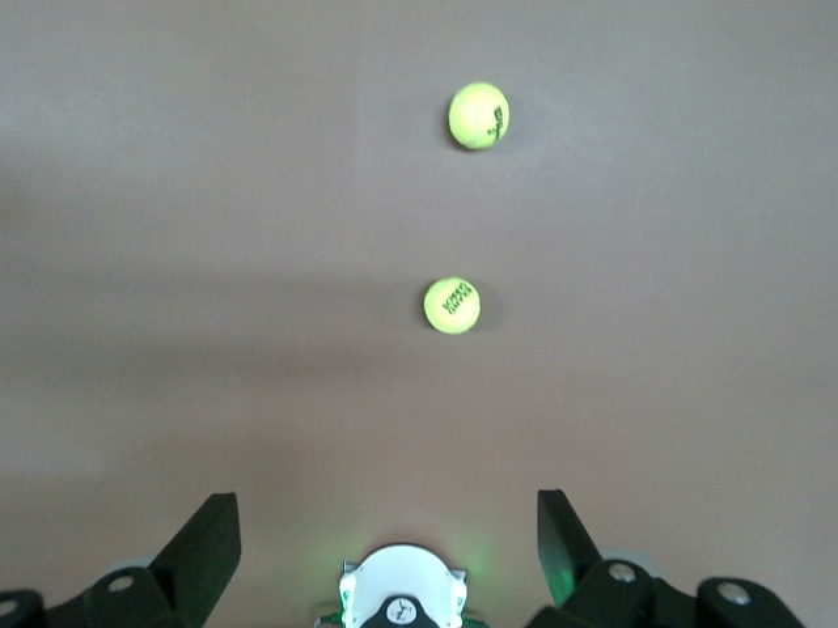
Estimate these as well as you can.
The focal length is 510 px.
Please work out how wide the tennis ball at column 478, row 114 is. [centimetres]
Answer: 6.5 centimetres
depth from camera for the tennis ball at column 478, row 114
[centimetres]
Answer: 54.6 centimetres
